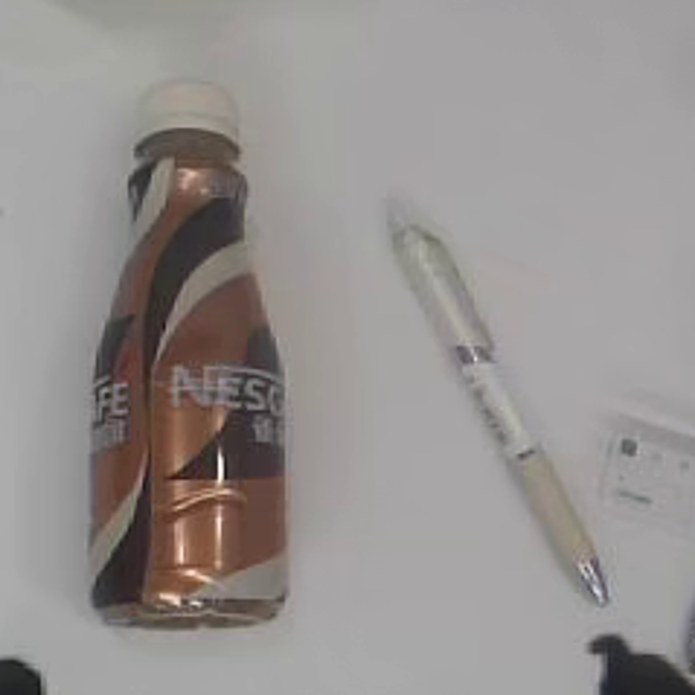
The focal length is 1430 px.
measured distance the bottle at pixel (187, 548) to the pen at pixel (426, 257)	139 millimetres
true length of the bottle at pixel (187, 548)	164 millimetres
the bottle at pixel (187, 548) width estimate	52 millimetres
